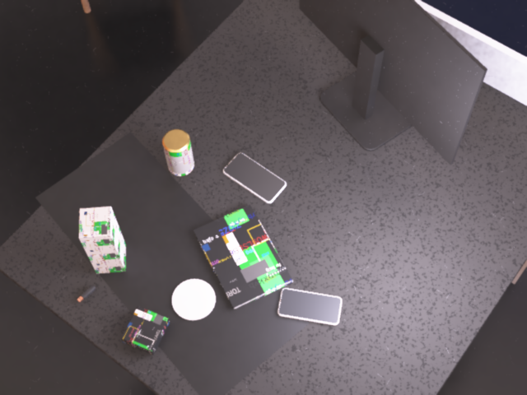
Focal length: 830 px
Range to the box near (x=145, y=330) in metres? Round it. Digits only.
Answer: 1.8
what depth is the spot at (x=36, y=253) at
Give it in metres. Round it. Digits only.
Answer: 2.0
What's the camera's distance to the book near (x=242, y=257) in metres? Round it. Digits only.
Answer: 1.9
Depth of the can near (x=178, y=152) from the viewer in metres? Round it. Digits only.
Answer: 2.0
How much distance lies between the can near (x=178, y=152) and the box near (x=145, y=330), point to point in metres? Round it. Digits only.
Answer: 0.4
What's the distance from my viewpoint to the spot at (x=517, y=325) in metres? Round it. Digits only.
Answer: 2.8
